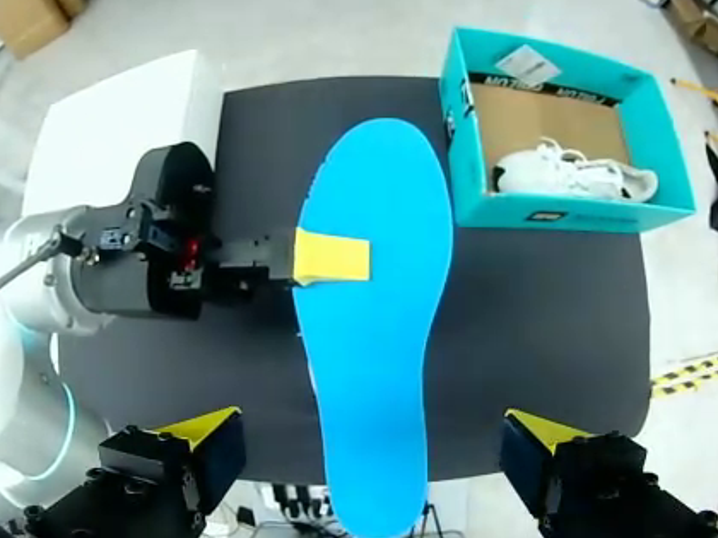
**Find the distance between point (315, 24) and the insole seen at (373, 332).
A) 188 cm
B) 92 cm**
A

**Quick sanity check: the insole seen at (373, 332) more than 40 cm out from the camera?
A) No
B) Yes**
A

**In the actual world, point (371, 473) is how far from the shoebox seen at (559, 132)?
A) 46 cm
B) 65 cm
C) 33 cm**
B

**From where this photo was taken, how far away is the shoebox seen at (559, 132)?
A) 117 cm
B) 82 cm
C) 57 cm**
C

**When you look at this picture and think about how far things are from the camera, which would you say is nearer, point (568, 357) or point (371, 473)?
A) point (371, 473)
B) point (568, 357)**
A

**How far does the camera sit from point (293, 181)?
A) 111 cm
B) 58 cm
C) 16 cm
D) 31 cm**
B

